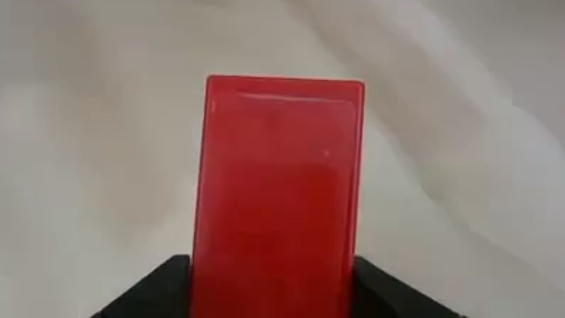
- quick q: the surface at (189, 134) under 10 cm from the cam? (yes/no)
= no
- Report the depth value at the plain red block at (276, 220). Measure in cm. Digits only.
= 9.9
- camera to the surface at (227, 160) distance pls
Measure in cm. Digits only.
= 10.1
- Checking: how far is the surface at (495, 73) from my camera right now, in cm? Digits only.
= 19.8
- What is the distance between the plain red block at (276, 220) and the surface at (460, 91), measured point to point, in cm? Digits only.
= 12.9
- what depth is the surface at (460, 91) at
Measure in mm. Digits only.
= 199
